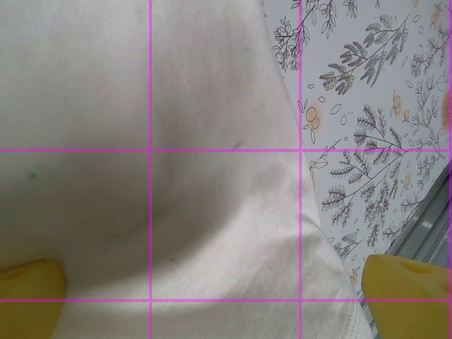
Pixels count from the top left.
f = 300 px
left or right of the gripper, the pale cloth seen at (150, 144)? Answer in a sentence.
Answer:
Compared with the jaws, the pale cloth seen at (150, 144) is off to the left.
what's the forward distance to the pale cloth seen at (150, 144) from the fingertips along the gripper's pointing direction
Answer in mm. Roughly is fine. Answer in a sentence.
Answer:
The pale cloth seen at (150, 144) lies ahead of the gripper tips, along the gripper axis, by 32 millimetres.
